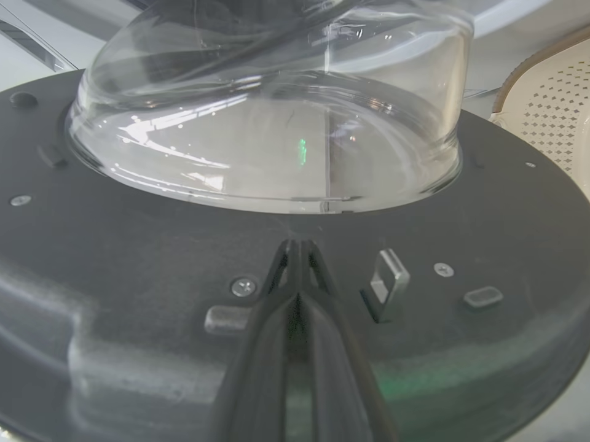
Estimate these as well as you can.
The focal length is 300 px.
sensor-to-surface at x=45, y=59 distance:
34.8 centimeters.
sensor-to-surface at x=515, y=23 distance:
27.9 centimeters.
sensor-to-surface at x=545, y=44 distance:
30.1 centimeters.
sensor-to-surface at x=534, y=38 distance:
29.6 centimeters.
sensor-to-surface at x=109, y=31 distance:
31.0 centimeters.
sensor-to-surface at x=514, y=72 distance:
35.0 centimeters.
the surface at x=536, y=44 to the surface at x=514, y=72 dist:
4.7 centimeters.
